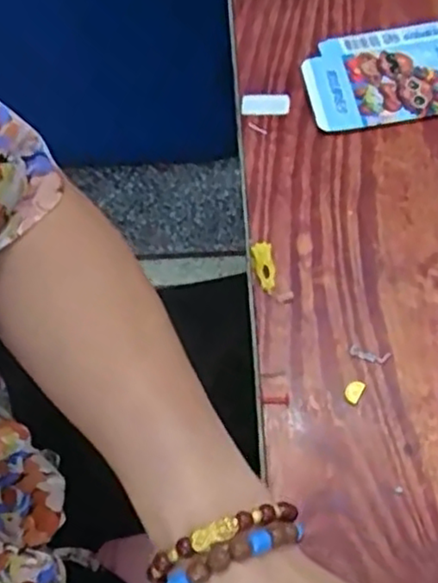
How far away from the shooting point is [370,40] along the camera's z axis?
0.490m

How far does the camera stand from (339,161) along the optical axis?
443 mm

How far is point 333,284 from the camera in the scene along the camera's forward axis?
395 millimetres

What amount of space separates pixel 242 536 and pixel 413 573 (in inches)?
4.72

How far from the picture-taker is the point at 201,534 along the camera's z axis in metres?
0.237

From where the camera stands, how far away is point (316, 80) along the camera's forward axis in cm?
47.4

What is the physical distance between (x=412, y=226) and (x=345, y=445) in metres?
0.148

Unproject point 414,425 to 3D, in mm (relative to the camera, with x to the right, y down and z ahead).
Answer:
(105, 72, 347)

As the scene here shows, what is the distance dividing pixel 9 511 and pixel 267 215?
228 millimetres

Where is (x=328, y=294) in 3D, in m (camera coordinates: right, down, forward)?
(0.065, 0.003, 0.391)

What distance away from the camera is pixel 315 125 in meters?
0.457

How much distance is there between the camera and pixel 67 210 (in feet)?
1.083

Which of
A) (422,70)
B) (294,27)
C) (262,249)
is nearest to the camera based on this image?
(262,249)

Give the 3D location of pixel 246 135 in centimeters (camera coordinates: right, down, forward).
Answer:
(1.9, -10.4, 46.2)

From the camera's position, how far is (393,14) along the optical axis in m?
0.501

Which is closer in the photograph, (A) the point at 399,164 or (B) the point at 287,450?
(B) the point at 287,450

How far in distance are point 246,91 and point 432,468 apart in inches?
11.25

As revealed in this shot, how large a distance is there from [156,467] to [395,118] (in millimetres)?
305

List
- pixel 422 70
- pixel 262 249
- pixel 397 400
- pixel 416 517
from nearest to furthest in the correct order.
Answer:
pixel 416 517 < pixel 397 400 < pixel 262 249 < pixel 422 70

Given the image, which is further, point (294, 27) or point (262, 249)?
point (294, 27)

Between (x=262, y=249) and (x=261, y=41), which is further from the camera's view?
(x=261, y=41)

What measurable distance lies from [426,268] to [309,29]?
0.723 ft

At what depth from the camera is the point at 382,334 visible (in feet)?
1.231
